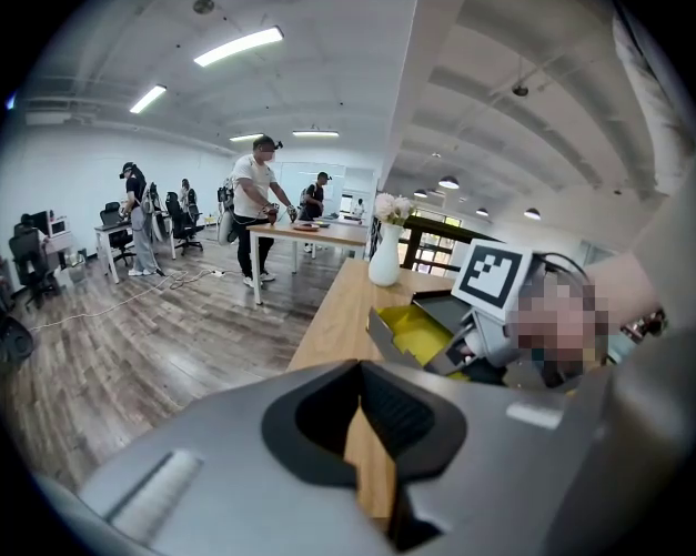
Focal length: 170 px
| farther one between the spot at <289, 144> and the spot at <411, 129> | spot at <289, 144> |
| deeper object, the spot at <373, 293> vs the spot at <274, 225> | spot at <274, 225> |
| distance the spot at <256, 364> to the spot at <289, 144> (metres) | 5.78 |
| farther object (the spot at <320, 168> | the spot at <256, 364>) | spot at <320, 168> |
